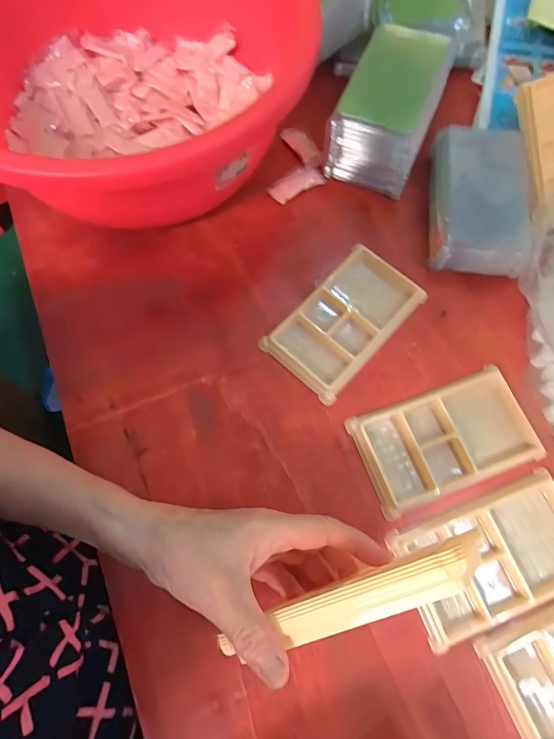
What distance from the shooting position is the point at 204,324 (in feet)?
1.201

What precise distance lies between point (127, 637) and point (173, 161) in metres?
0.330

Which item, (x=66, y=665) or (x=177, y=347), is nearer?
(x=66, y=665)

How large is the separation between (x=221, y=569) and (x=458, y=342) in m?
0.269

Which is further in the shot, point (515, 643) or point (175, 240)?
point (175, 240)

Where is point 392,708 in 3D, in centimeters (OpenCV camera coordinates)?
(7.7, 22.5, 27.1)

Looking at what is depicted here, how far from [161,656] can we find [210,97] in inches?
19.33

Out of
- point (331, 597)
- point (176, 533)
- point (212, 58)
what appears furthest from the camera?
point (212, 58)

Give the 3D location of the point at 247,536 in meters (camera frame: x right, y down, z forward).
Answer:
(-0.016, 0.093, 0.226)

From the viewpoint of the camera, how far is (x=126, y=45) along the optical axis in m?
0.423

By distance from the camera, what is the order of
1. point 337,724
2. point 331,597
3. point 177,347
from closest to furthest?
point 331,597 < point 337,724 < point 177,347

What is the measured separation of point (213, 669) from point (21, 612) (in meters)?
0.132

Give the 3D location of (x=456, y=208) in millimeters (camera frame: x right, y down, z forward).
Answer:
(155, -138, 351)

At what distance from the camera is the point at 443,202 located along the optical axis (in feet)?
1.189

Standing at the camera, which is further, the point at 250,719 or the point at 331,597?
the point at 250,719

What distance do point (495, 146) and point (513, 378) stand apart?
0.212 metres

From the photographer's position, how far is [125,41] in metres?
0.423

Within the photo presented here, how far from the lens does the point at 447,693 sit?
0.277 m

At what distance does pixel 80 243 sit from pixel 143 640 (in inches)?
13.37

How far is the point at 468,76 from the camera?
0.444 meters

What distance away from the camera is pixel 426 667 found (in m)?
0.282

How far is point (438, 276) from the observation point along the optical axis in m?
0.381

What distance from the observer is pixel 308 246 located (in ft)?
1.275
